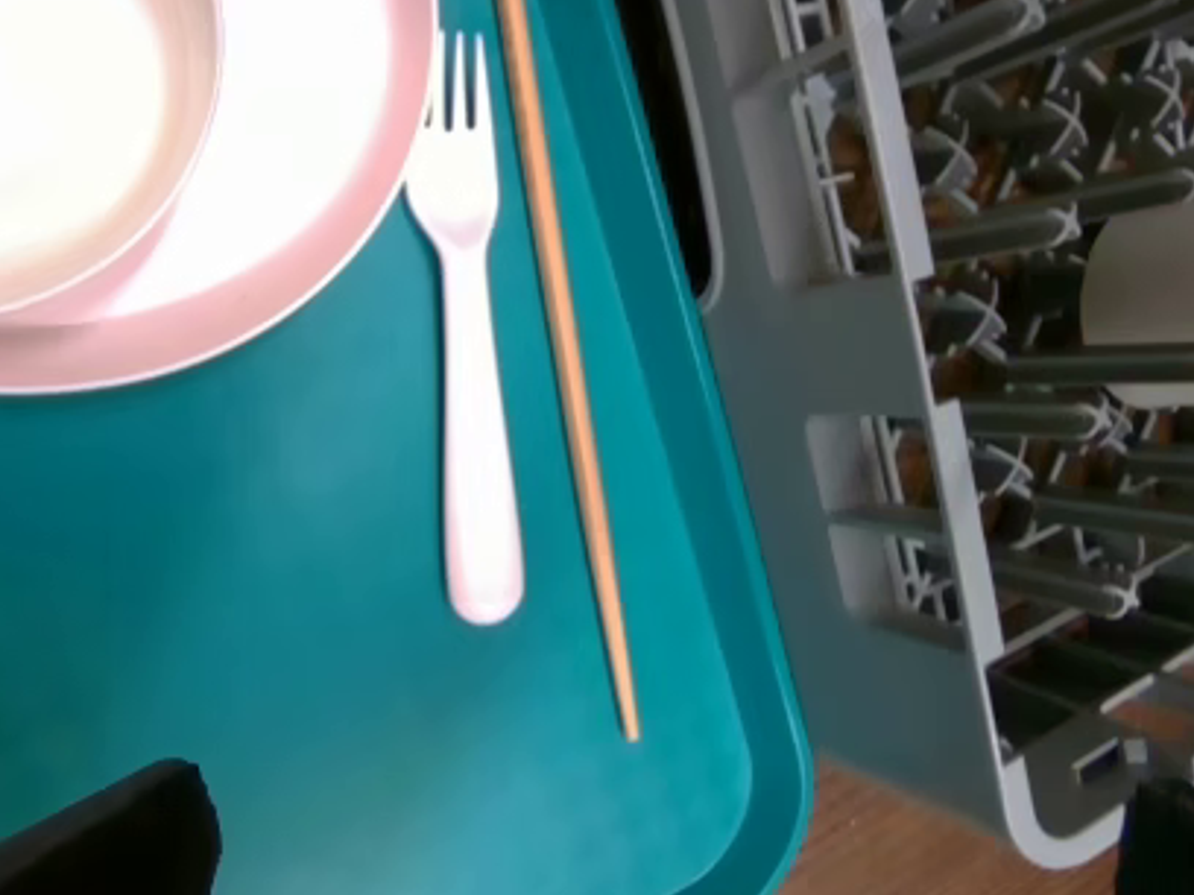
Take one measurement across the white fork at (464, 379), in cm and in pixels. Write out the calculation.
Physical size ≈ 16.3 cm
Edges: (442, 33), (481, 623)
Size in pixels = √((481 - 442)² + (623 - 33)²) = 591 px
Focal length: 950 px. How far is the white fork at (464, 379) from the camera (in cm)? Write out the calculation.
Distance = focal length × physical size / size in pixels = 950 × 16.3 / 591 = 26.2 cm
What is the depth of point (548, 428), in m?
0.282
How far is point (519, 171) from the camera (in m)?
0.271
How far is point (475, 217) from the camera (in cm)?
26.0
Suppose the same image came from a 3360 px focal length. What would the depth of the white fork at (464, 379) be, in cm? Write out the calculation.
Distance = focal length × physical size / size in pixels = 3360 × 16.3 / 591 = 92.7 cm
